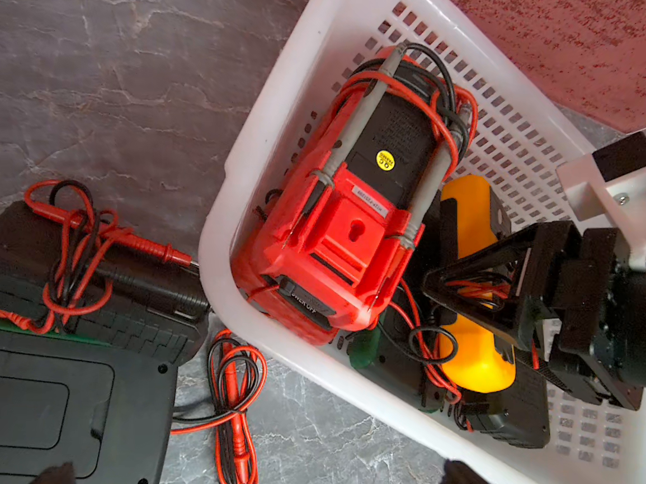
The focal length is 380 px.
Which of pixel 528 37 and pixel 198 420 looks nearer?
pixel 198 420

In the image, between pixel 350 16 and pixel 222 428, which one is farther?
pixel 350 16

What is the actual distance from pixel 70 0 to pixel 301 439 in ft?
1.11

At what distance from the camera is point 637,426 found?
31.0 centimetres

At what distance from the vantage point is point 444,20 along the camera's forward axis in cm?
29.7

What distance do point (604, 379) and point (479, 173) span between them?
0.668 feet

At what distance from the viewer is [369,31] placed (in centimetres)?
30.3

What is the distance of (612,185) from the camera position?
0.26 m

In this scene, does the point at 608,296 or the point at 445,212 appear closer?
the point at 608,296

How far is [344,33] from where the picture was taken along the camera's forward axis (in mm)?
296

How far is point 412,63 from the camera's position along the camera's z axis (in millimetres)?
256

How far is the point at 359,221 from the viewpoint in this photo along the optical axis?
0.21m

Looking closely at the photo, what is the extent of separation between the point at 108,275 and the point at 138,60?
0.579ft

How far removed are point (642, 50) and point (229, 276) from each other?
0.61 metres

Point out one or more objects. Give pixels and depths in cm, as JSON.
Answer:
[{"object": "red meter", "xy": [349, 214], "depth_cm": 21.2}]

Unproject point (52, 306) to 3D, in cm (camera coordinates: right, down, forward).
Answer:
(-11.9, 2.7, 14.6)

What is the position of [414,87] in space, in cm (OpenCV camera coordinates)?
(5.4, -8.9, 25.6)

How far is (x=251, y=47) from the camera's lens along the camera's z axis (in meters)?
0.33
